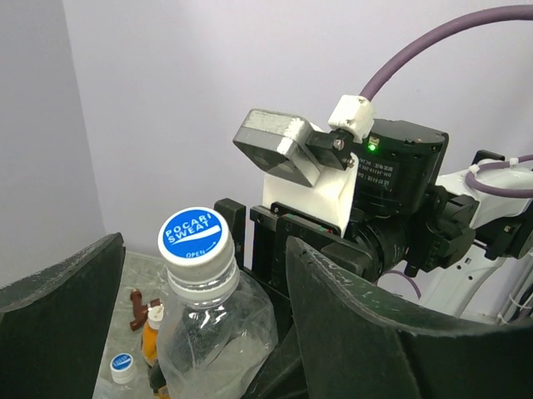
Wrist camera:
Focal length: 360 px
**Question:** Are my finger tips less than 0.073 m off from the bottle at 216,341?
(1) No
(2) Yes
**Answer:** 2

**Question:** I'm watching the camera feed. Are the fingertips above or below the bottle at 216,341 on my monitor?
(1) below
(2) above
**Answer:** 2

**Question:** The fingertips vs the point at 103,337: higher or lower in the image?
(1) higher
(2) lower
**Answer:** 1

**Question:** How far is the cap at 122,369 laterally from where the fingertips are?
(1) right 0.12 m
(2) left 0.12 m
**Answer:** 2

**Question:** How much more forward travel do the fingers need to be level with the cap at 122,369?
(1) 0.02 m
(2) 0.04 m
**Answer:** 2

